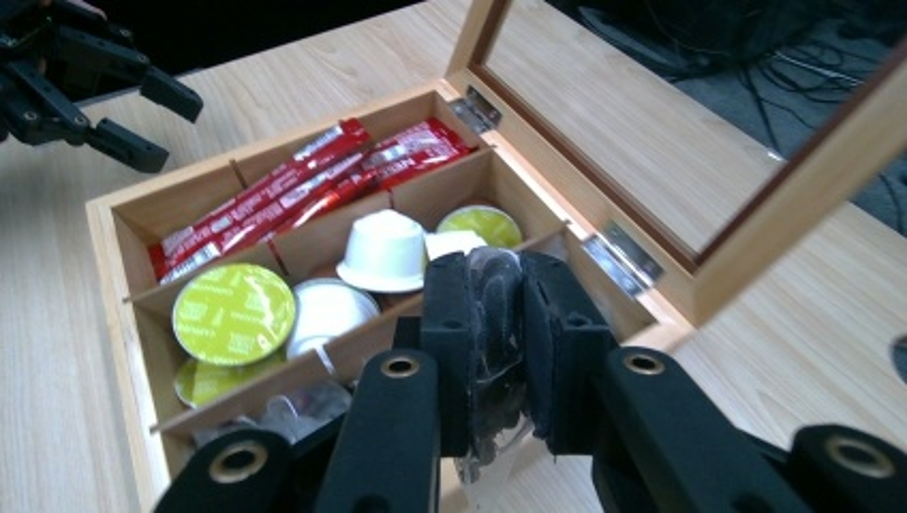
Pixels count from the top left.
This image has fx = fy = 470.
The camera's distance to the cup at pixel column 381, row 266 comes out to 24cm.
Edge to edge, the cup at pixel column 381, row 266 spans 4cm.
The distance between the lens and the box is 25cm.
